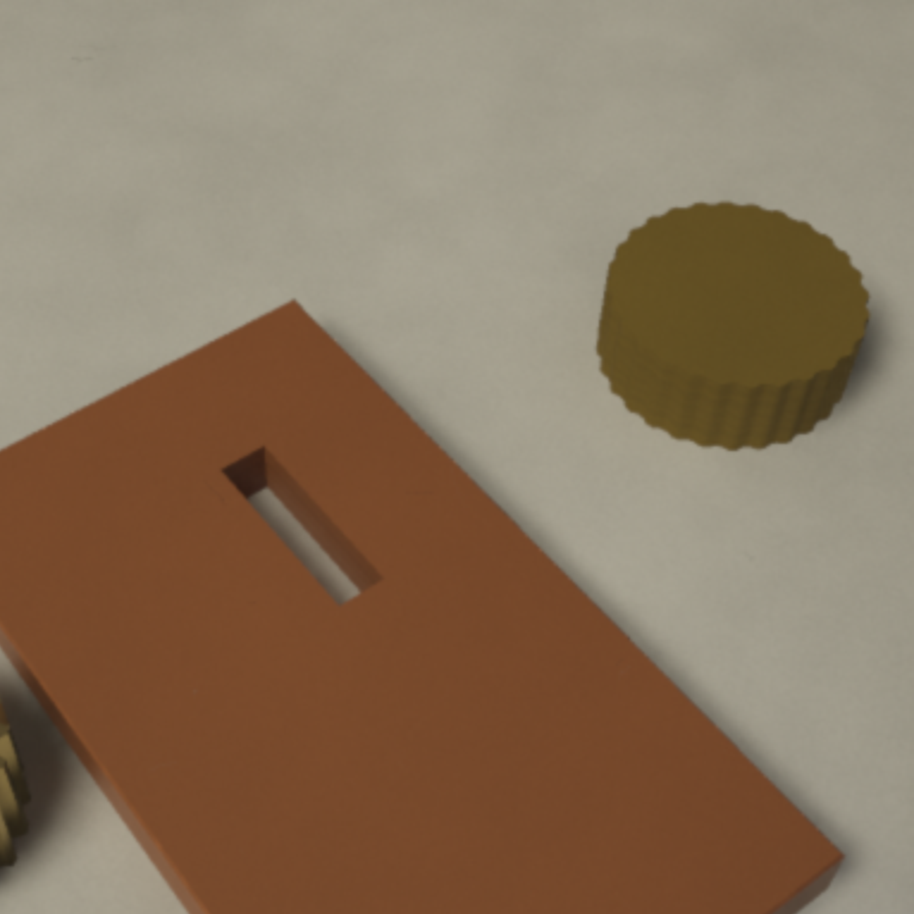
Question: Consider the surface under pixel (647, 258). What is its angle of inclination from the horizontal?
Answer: 0°

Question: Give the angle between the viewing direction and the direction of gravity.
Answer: 39°

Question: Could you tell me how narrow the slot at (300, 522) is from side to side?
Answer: 0.01 m

